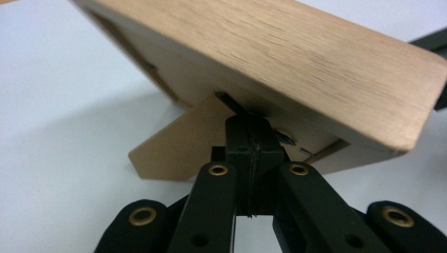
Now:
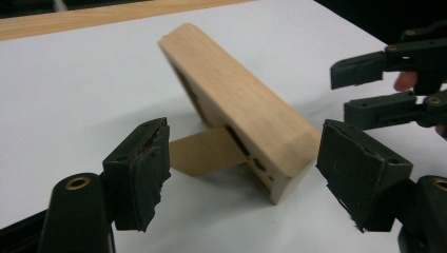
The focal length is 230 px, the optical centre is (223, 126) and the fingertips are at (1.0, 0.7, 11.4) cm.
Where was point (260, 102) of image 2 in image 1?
[283, 22]
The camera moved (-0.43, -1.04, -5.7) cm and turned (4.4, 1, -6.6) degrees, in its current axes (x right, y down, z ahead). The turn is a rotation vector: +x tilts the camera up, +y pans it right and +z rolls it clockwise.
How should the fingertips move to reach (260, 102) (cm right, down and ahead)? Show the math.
Same point in image 1: (283, 22)
Lens distortion: small
With the camera's turn undone = (283, 22) rotated by (-4.4, -1, 6.6) degrees = (287, 50)
Disparity in y = 50 − 102 = -52 px
Pixels from centre = 50 − 126 = -76 px
Depth = (focal length × move down − pixels from centre × move ahead) ÷ disparity = (230 × (-1.04) − (-76) × (-5.7)) ÷ (-52) = (-239.2 − 433.2) ÷ (-52) = -672.4 ÷ (-52) = 12.9 cm
Right of the camera = (x − centre x) × depth ÷ focal length = (260 − 223) × 12.9 ÷ 230 = 2.1 cm
Down from the camera = (y − centre y) × depth ÷ focal length = (102 − 126) × 12.9 ÷ 230 = -1.3 cm
Offset = (right, down, depth) − fingertips = (2.1, -1.3, 12.9) − (1.0, 0.7, 11.4) = (1.1, -2.0, 1.5) cm
Would the fingertips close on that exact spot? no
